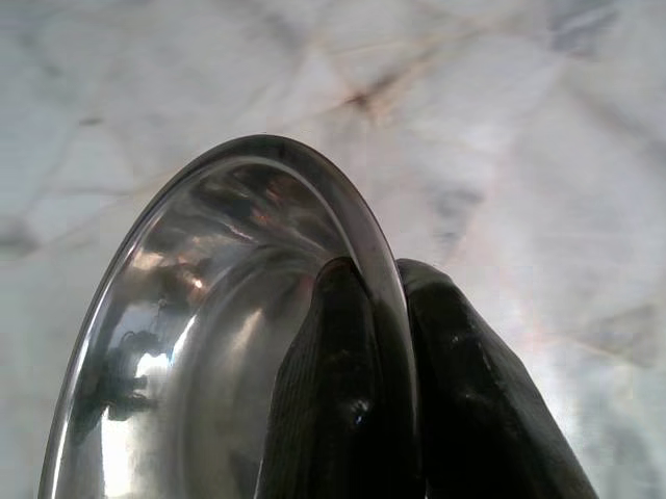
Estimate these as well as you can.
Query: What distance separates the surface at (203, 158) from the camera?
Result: 0.150 m
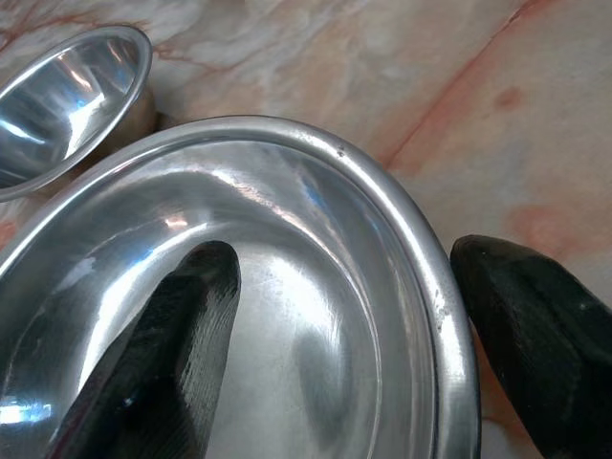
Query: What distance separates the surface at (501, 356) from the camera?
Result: 0.077 m
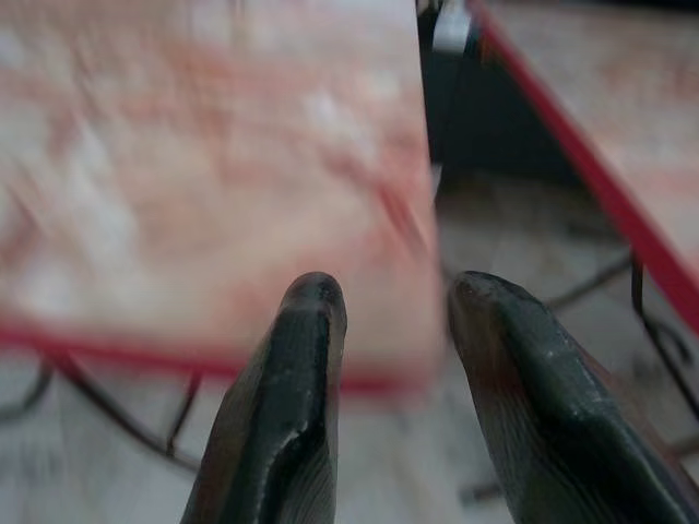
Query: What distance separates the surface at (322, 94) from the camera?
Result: 0.298 m
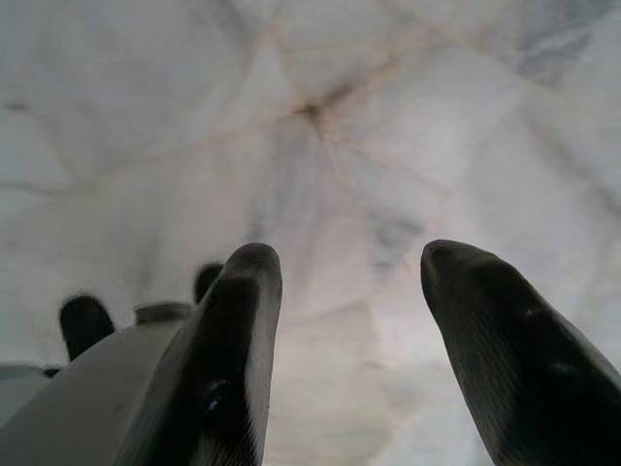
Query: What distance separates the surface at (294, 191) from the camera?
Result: 0.642 m
